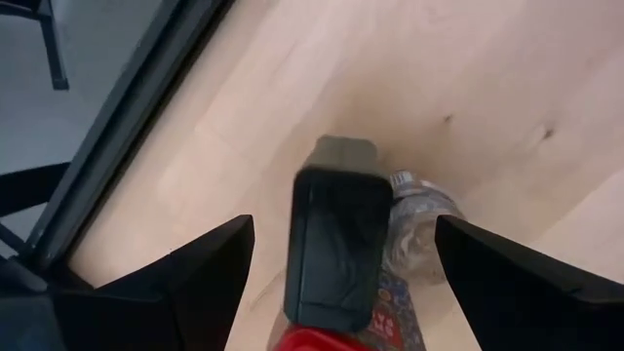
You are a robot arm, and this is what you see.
1. Q: lateral offset of the upright dark block at (336, 244) from the end effector's fingertips. In millimeters, please. Digits only. Positive means left.
+3
